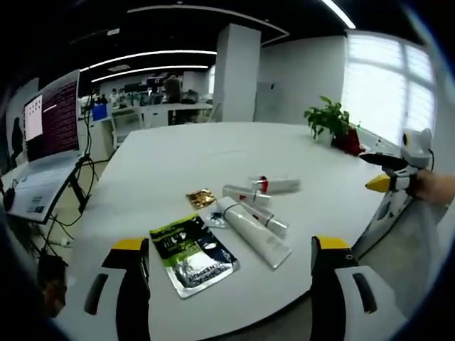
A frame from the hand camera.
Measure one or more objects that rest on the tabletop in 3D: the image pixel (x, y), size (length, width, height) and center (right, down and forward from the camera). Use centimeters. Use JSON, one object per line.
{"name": "white tube", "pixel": [266, 244], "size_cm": [18.4, 4.3, 3.0], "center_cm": [4.4, 11.9, 28.3]}

